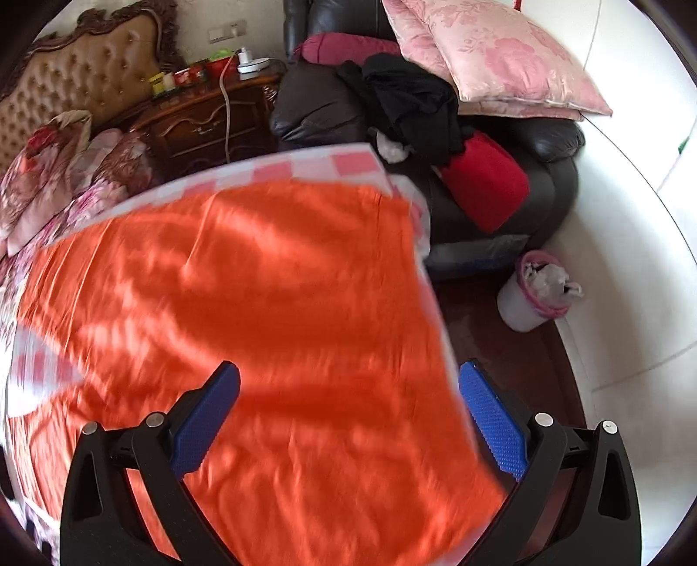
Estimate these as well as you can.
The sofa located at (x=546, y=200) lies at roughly 0.565m from the camera.
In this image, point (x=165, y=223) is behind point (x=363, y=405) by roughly 0.101m.
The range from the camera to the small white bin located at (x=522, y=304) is 0.732m.
